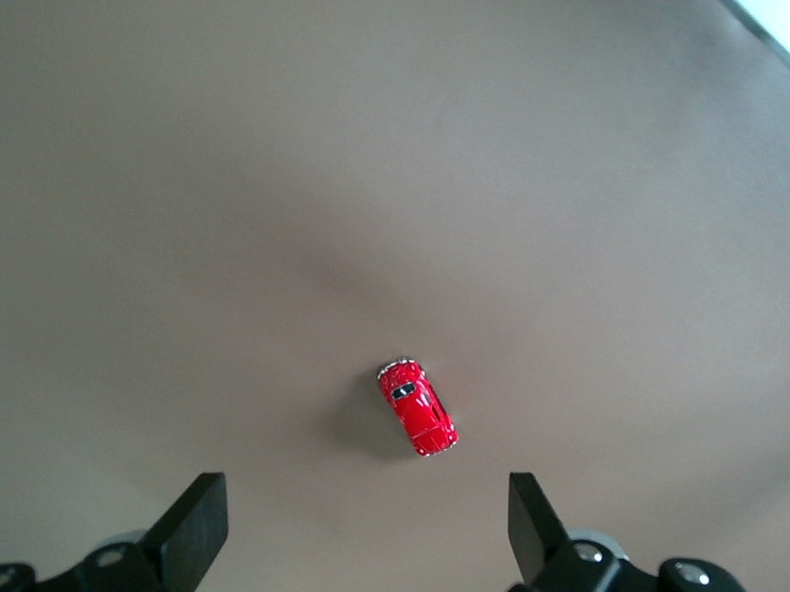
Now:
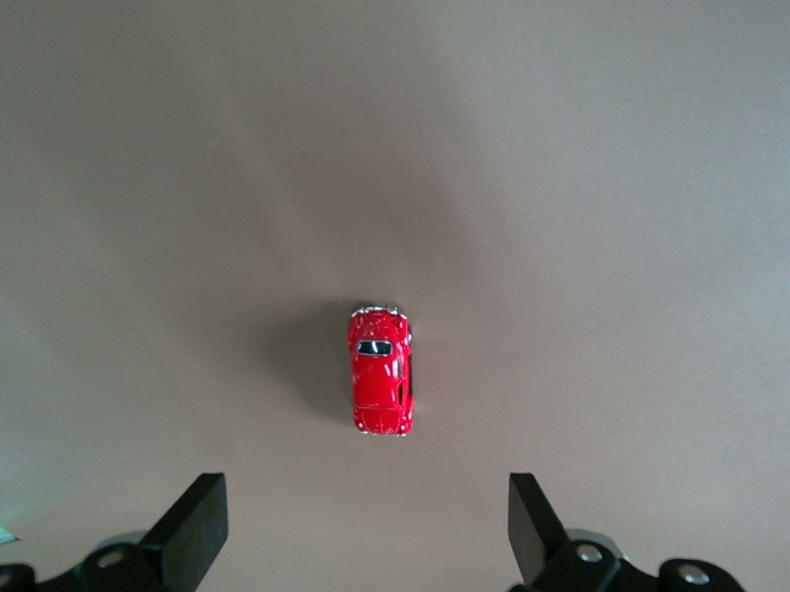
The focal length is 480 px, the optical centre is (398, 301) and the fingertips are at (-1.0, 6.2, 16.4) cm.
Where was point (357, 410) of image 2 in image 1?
[413, 441]
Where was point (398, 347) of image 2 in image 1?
[418, 383]
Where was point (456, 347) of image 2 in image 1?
[457, 364]
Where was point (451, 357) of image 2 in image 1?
[457, 372]
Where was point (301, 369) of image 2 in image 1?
[362, 433]
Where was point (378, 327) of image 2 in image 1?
[398, 376]
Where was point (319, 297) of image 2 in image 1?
[349, 377]
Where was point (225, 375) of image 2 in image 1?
[313, 465]
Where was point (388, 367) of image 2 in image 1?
[419, 400]
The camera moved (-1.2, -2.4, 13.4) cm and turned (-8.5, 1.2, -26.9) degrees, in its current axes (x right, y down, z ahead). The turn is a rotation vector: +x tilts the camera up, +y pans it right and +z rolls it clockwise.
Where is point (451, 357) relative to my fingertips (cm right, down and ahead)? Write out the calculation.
In image 1: (457, 372)
Lens distortion: small
With the camera's turn undone = (457, 372) rotated by (8.5, -1.2, 26.9) degrees = (425, 319)
Parallax in y = 319 - 357 = -38 px
Pixels from centre = 319 - 301 = 18 px
Depth = (focal length * move down - pixels from centre * move ahead) / parallax = (480 * (-2.4) - 18 * 13.4) / (-38) = (-1152 - 241.2) / (-38) = -1393.2 / (-38) = 36.7 cm
Right of the camera = (x - centre x) * depth / focal length = (451 - 398) * 36.7 / 480 = 4.1 cm
Down from the camera = (y - centre y) * depth / focal length = (357 - 301) * 36.7 / 480 = 4.3 cm
Offset = (right, down, depth) - fingertips = (4.1, 4.3, 36.7) - (-1.0, 6.2, 16.4) = (5.1, -1.9, 20.3) cm
Between the fingers? no
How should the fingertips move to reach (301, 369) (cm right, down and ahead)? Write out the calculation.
In image 1: (362, 433)
Lens distortion: small
With the camera's turn undone = (362, 433) rotated by (8.5, -1.2, 26.9) degrees = (315, 330)
Parallax in y = 330 - 369 = -39 px
Pixels from centre = 330 - 301 = 29 px
Depth = (focal length * move down - pixels from centre * move ahead) / parallax = (480 * (-2.4) - 29 * 13.4) / (-39) = (-1152 - 388.6) / (-39) = -1540.6 / (-39) = 39.5 cm
Right of the camera = (x - centre x) * depth / focal length = (301 - 398) * 39.5 / 480 = -8.0 cm
Down from the camera = (y - centre y) * depth / focal length = (369 - 301) * 39.5 / 480 = 5.6 cm
Offset = (right, down, depth) - fingertips = (-8.0, 5.6, 39.5) - (-1.0, 6.2, 16.4) = (-7.0, -0.6, 23.1) cm
Between the fingers? no
